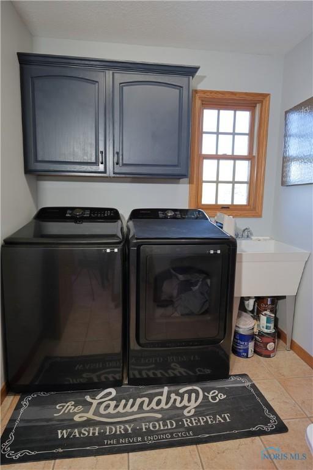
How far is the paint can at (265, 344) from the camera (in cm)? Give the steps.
Opposite edges: (266, 332), (266, 358)
Physical span ≈ 20.2 cm
Span in the image = 358 − 332 = 26 px
Focal length ≈ 290 px
Depth = focal length × physical span / span in the image = 290 × 20.2 / 26 = 225.3 cm
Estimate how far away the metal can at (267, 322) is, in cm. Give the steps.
Opposite edges: (267, 310), (267, 333)
Physical span ≈ 18.0 cm
Span in the image = 333 − 310 = 23 px
Depth = focal length × physical span / span in the image = 290 × 18.0 / 23 = 227.0 cm
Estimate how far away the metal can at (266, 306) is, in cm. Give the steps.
Opposite edges: (255, 306), (276, 306)
Physical span ≈ 17.7 cm
Span in the image = 276 − 255 = 21 px
Depth = focal length × physical span / span in the image = 290 × 17.7 / 21 = 244.4 cm
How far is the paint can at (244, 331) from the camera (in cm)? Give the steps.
Opposite edges: (245, 312), (242, 358)
Physical span ≈ 36.8 cm
Span in the image = √((245 − 242)² + (358 − 312)²) = 46 px
Depth = focal length × physical span / span in the image = 290 × 36.8 / 46 = 232.0 cm
